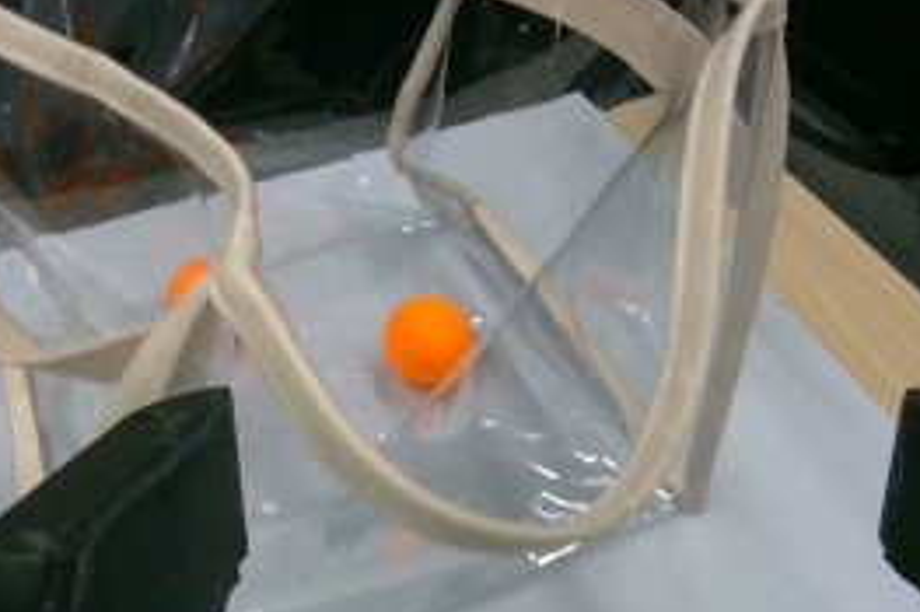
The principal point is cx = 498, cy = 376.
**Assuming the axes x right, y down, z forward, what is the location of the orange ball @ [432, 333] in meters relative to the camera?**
(-0.029, -0.018, 0.329)

